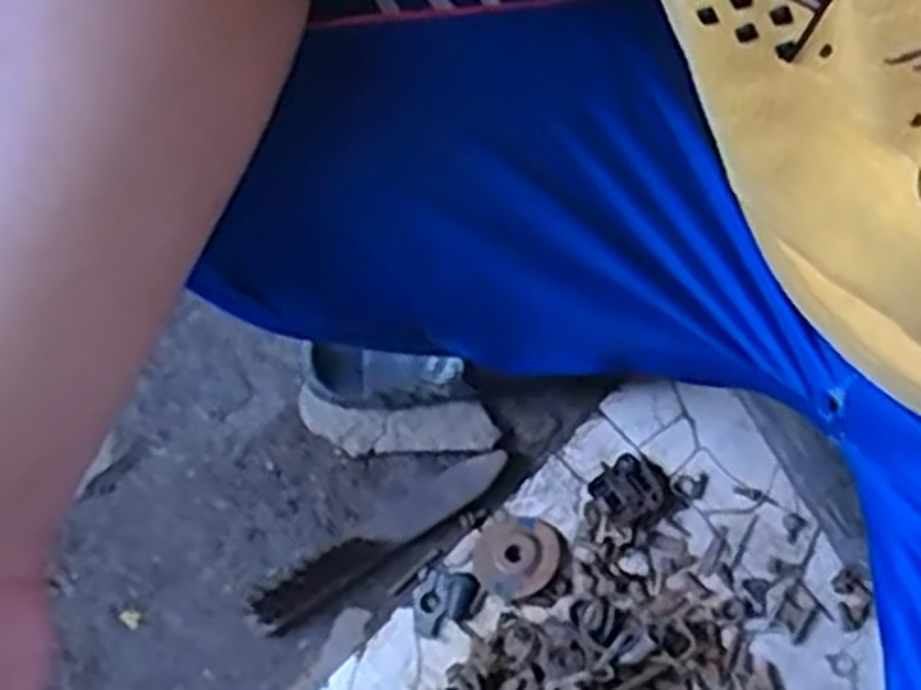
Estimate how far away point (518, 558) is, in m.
0.868
